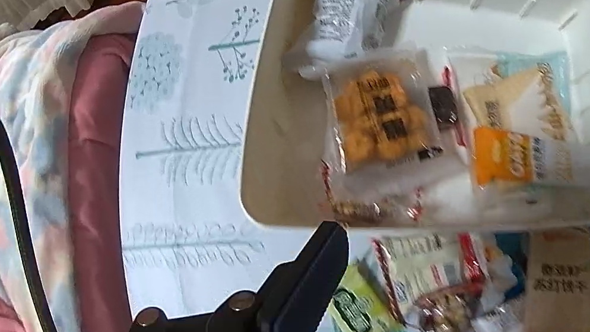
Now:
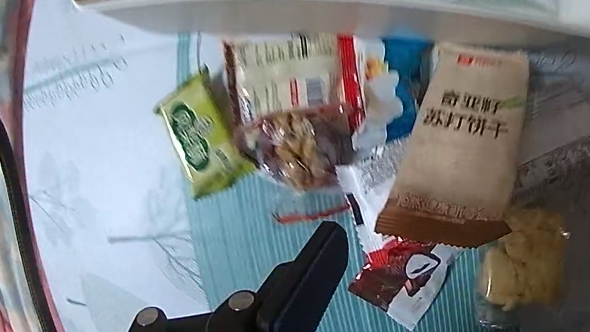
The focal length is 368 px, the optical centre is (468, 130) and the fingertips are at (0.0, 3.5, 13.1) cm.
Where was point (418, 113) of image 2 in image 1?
[527, 281]
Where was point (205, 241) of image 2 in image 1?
out of view
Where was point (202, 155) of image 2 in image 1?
[365, 324]
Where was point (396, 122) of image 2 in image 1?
[513, 289]
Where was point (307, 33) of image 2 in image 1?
[440, 232]
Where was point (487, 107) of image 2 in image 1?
[571, 272]
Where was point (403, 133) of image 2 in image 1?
[516, 294]
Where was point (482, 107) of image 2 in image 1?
[568, 273]
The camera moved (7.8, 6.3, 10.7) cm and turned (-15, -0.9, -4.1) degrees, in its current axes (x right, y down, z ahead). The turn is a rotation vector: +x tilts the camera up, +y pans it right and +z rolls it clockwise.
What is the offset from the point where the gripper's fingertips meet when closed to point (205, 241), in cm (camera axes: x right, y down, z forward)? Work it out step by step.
Same point in image 1: out of view, so can't triangulate
Estimated depth ≈ 19.7 cm
Right of the camera ≈ -18.1 cm
Down from the camera ≈ 7.6 cm
Offset = (right, down, depth) − fingertips = (-18.1, 7.6, 19.7) − (0.0, 3.5, 13.1) = (-18.1, 4.1, 6.6) cm
Between the fingers? no
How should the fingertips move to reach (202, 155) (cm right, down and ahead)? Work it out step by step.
Same point in image 1: (365, 324)
Lens distortion: too large to triangulate
Estimated depth ≈ 18.4 cm
Right of the camera ≈ -16.5 cm
Down from the camera ≈ 1.6 cm
Offset = (right, down, depth) − fingertips = (-16.5, 1.6, 18.4) − (0.0, 3.5, 13.1) = (-16.5, -1.9, 5.3) cm
Between the fingers? no
